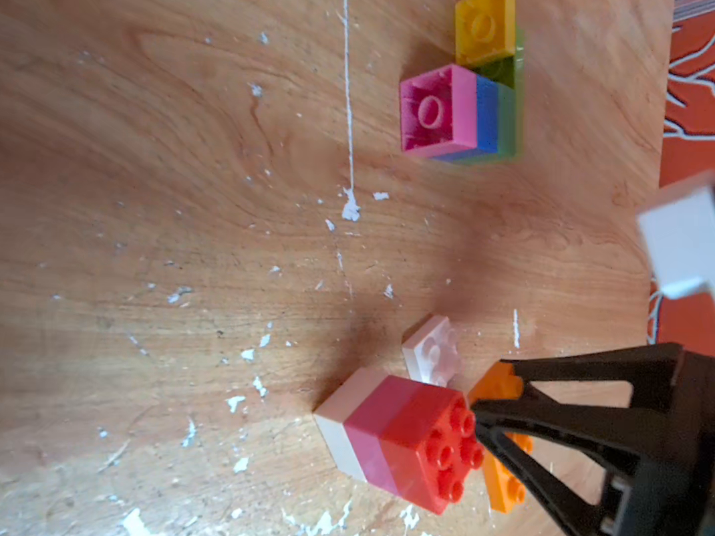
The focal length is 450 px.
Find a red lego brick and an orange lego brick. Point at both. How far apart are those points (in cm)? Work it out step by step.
Red lego brick: pixel (434, 452), depth ≈ 15.5 cm
Orange lego brick: pixel (487, 12), depth ≈ 23.5 cm
Difference across the image ≈ 19.6 cm
Depth difference = 23.5 - 15.5 = 8.0 cm
Straight-line distance = sqrt(difference across the image^2 + depth difference^2) = sqrt(19.6^2 + 8.0^2) = 21.2 cm
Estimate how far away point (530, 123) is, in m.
0.318
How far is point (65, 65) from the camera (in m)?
0.121
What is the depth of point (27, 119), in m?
0.116
